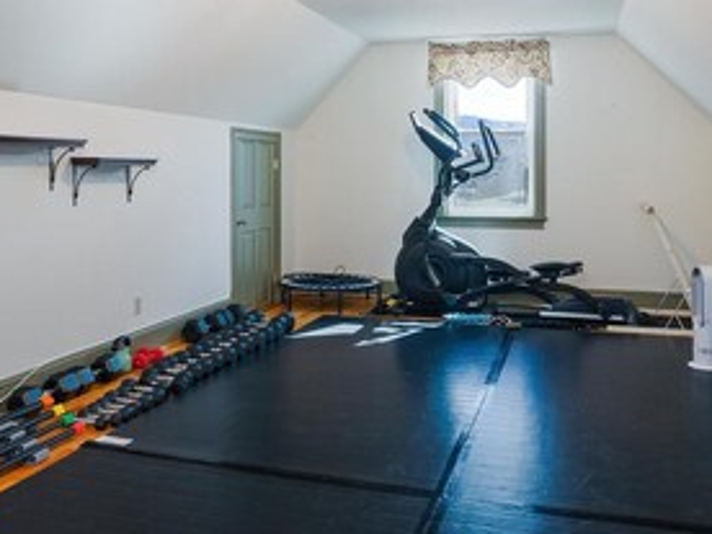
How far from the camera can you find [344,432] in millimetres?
3289

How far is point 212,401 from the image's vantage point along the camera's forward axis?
3.75 metres

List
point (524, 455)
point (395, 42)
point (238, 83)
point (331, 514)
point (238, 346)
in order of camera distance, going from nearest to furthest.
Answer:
point (331, 514)
point (524, 455)
point (238, 346)
point (238, 83)
point (395, 42)

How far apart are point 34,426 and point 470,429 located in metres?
2.14

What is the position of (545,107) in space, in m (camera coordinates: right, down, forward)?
(1.90, -1.64, 6.55)

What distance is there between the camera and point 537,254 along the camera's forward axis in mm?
6762

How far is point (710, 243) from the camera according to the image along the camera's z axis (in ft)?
20.7

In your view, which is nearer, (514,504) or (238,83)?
(514,504)

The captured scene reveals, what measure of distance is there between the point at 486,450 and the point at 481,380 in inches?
38.7

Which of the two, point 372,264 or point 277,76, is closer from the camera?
point 277,76

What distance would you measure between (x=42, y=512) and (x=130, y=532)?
0.41m

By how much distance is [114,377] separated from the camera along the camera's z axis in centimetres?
431

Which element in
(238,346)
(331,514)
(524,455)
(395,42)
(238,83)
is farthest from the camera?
(395,42)

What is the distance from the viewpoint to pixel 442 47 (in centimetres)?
653

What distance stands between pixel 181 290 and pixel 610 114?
4367 millimetres

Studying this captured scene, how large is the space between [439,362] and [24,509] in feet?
8.38

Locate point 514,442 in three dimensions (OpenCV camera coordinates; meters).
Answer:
(0.72, 0.77, 3.16)

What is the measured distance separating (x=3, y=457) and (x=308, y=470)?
1.37m

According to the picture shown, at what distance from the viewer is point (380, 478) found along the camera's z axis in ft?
9.28

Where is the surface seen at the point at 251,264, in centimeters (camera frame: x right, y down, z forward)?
(-103, -6, 649)

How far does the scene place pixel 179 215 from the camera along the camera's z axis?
5.30m

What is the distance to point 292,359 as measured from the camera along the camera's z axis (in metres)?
4.52

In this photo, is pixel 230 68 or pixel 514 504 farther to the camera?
pixel 230 68
